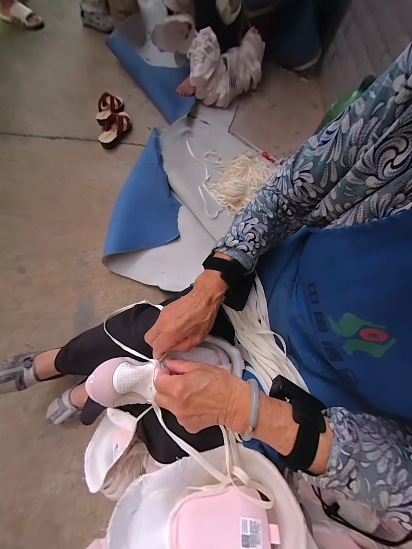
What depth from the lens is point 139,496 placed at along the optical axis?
0.276 metres

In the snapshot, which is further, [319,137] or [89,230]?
[89,230]

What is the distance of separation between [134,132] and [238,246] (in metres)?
1.103

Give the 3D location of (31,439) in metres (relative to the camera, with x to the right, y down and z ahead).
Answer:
(-0.486, 0.460, 0.607)

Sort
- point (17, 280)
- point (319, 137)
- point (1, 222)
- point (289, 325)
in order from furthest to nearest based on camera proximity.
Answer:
1. point (1, 222)
2. point (17, 280)
3. point (289, 325)
4. point (319, 137)

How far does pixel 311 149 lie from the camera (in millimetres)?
276

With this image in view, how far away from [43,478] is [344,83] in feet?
7.052

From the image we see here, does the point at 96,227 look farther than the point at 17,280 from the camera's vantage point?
Yes

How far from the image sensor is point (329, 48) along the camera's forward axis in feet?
4.311

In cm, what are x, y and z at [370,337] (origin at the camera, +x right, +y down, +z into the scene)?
(19.1, 7.3, 25.3)

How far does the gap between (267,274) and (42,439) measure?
2.498 ft

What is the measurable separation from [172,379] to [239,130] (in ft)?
4.224

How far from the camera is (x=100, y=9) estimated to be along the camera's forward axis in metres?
1.495

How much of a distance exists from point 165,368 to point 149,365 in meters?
0.024

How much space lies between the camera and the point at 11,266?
0.791 metres

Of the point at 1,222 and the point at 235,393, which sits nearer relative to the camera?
the point at 235,393

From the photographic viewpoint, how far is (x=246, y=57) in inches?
46.21

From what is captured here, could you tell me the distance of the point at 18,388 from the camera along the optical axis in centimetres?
52.4

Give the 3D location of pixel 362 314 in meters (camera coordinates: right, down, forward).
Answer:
(0.175, 0.045, 0.244)

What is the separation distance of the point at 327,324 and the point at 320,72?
5.613ft

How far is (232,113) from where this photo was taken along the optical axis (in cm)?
123.0

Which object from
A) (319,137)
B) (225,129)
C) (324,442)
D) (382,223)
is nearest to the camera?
(382,223)

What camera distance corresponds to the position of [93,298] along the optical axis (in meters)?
0.766
